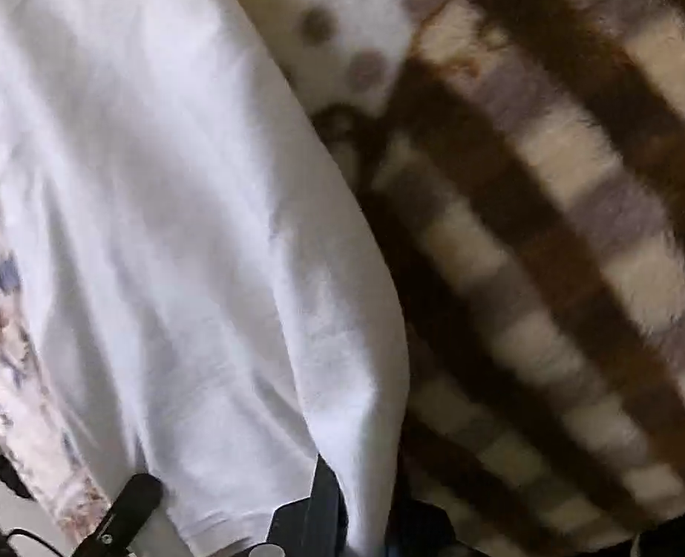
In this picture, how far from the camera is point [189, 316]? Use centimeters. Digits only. 15.4
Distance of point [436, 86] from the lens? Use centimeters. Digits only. 9.7
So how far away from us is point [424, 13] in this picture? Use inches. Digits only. 3.6
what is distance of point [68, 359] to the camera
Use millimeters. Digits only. 191
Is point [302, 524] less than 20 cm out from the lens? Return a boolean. True
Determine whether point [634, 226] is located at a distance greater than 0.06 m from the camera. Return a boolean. True
